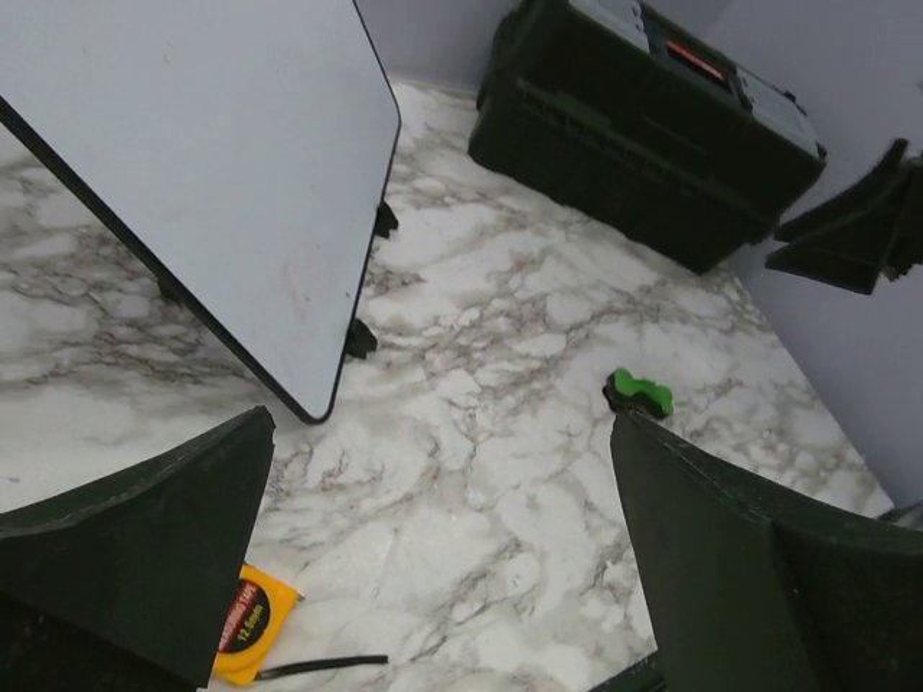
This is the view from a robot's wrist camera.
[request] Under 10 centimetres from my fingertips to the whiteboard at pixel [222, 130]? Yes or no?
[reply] No
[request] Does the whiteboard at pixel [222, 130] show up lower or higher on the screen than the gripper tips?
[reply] Higher
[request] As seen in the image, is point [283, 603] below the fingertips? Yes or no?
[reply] Yes
